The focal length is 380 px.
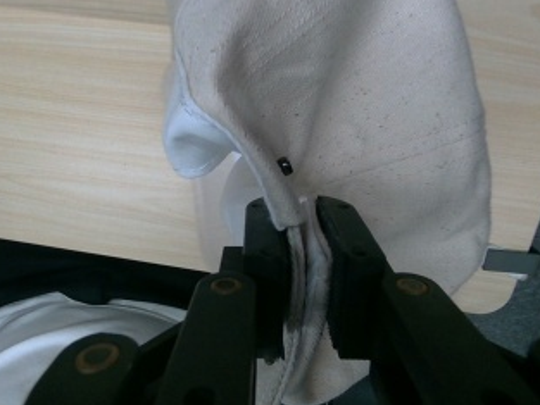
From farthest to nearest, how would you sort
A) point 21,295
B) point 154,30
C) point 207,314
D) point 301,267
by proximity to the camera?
point 21,295, point 154,30, point 301,267, point 207,314

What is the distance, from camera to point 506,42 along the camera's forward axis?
285 millimetres

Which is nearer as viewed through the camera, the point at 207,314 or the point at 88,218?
the point at 207,314

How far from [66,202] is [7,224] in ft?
0.23

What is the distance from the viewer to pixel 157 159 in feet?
1.11

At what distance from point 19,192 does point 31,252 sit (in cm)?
10.3

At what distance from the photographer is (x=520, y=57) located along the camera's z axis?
28.8 centimetres

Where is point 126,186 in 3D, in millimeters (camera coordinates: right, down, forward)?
(-135, -15, 349)

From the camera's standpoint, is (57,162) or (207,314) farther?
(57,162)

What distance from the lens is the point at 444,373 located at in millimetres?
52

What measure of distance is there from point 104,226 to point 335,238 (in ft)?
1.08

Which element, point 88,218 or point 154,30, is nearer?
point 154,30

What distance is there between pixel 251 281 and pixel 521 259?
13.64 inches

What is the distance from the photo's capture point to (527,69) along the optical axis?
290 millimetres

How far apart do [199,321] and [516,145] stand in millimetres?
331

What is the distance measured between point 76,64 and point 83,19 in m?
0.04

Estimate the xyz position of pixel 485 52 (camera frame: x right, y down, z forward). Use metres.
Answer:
(0.165, -0.115, 0.289)

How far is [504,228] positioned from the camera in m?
0.33

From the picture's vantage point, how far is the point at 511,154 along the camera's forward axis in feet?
1.02

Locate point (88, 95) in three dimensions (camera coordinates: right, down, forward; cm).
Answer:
(-15.9, -9.4, 32.5)

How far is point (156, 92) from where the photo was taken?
0.32 metres

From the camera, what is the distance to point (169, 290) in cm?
43.0

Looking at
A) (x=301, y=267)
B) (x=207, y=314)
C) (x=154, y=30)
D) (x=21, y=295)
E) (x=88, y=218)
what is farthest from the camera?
(x=21, y=295)
